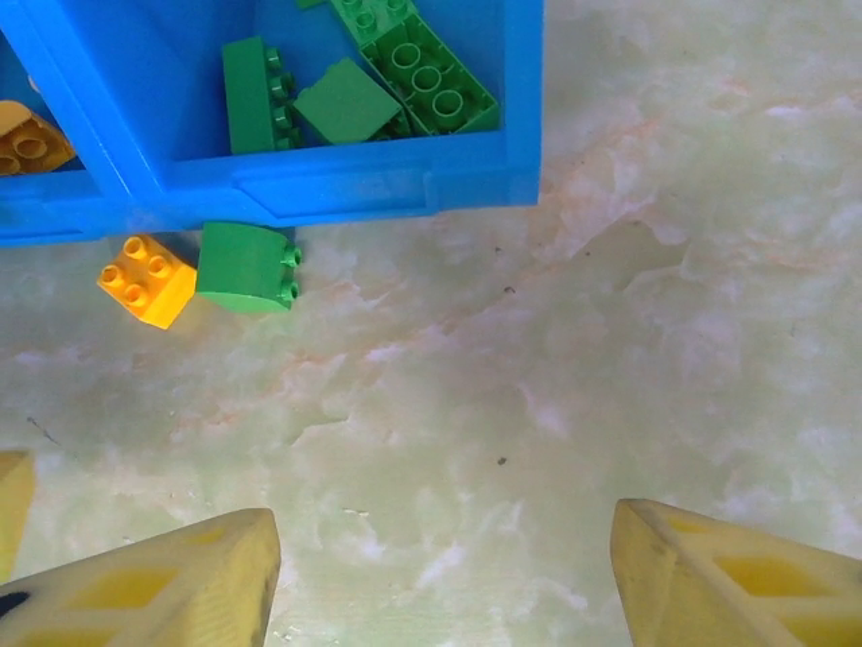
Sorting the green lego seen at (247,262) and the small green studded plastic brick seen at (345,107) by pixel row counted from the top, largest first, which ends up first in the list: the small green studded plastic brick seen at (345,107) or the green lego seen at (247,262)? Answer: the green lego
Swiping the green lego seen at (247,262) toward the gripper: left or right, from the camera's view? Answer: right
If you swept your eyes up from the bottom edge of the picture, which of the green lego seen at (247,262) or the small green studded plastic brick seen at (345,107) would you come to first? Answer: the green lego
